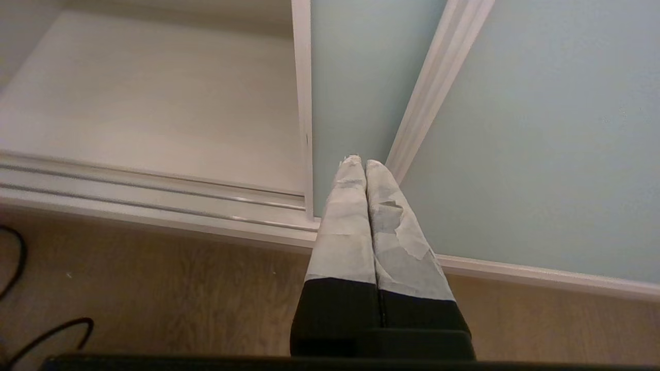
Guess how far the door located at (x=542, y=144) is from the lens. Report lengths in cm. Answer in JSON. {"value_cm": 32.3}
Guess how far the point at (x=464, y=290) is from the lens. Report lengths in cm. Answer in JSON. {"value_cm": 67.6}
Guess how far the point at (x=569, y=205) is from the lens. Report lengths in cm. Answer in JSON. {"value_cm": 42.8}
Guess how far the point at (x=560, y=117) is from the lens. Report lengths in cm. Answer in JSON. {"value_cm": 28.6}
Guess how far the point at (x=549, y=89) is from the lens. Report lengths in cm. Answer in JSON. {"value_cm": 26.0}
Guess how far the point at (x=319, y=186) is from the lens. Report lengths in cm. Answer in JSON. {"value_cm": 51.4}
